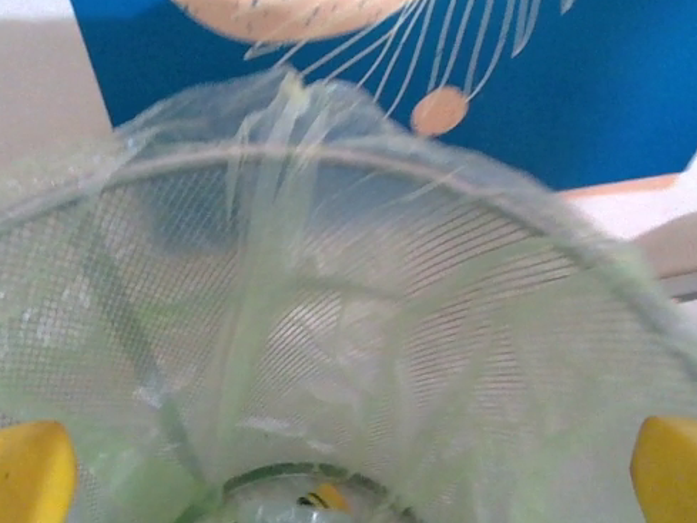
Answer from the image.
For this photo, is the surface at (243, 93) or the surface at (694, 49) closer to the camera?
The surface at (243, 93) sits closer.
How far apart, point to point, are the surface at (694, 49) and the surface at (612, 431)?
Roughly 29.5 cm.
How far off is the surface at (654, 301) from whoever took this picture?
Depth: 16.5 cm.
Report the depth value at the surface at (612, 431).
About 17.8 cm from the camera.
